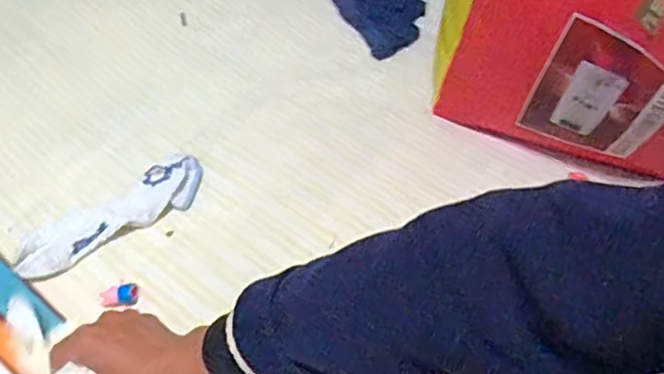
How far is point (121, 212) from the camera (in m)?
0.594
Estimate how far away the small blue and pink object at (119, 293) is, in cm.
55.2
